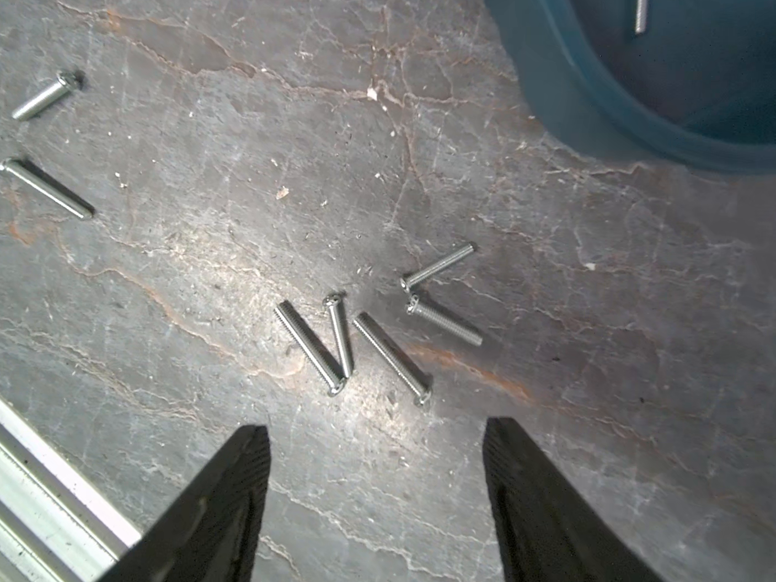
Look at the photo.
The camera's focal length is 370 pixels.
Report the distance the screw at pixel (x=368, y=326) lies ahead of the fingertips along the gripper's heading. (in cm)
About 6.3 cm.
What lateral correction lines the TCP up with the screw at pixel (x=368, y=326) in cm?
0.5 cm to the left.
